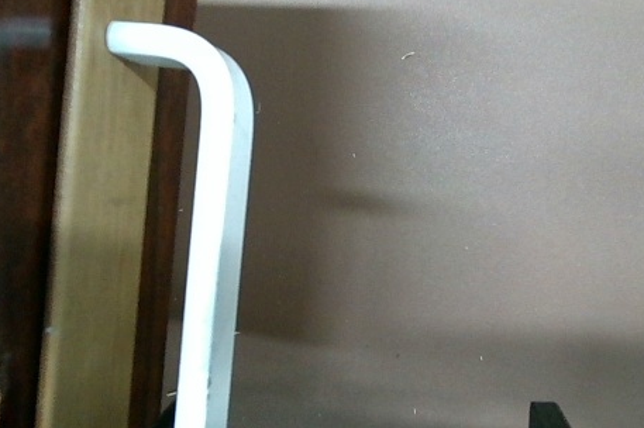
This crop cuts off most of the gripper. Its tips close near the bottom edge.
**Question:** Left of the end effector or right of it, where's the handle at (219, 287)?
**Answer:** I'm going with left.

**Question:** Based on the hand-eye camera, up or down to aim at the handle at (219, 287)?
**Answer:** That's a move up.

